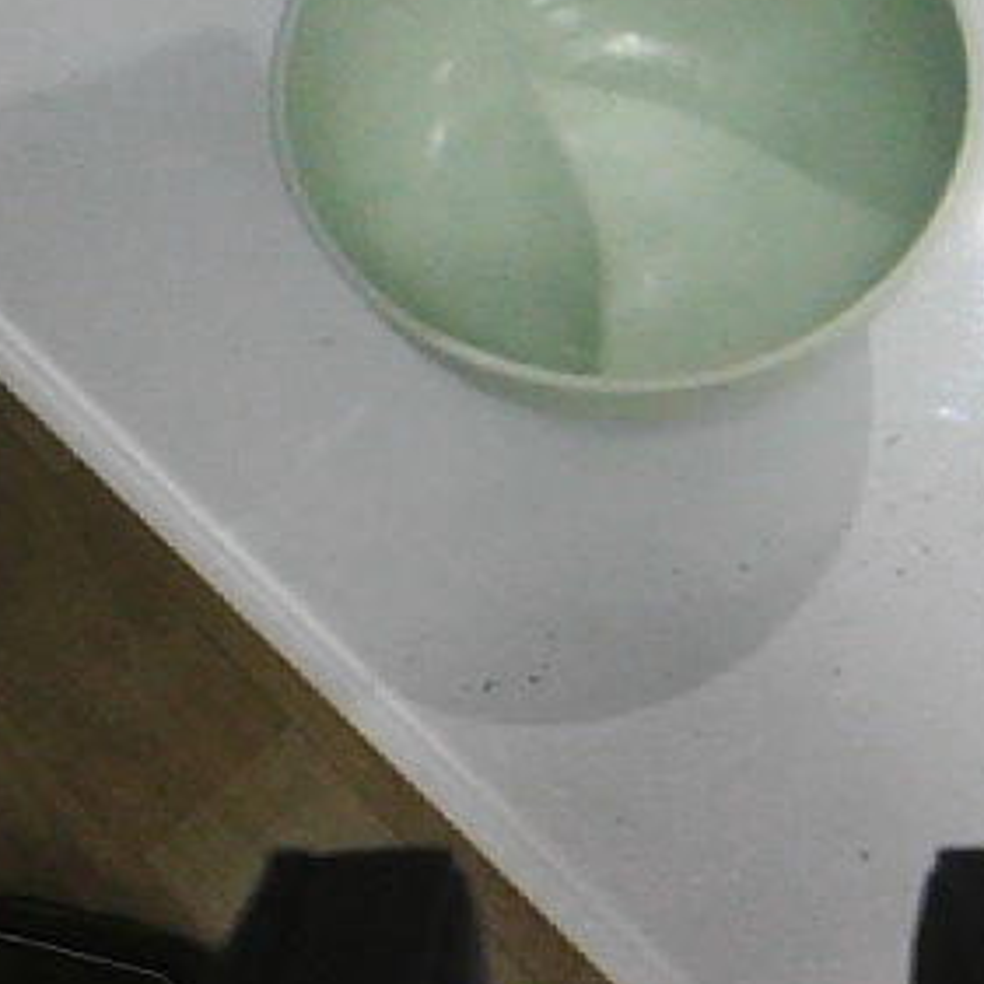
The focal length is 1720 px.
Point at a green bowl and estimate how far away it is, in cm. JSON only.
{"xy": [621, 68], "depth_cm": 37.7}
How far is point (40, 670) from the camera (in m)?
1.153
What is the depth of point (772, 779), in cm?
34.2
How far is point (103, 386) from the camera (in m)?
0.373
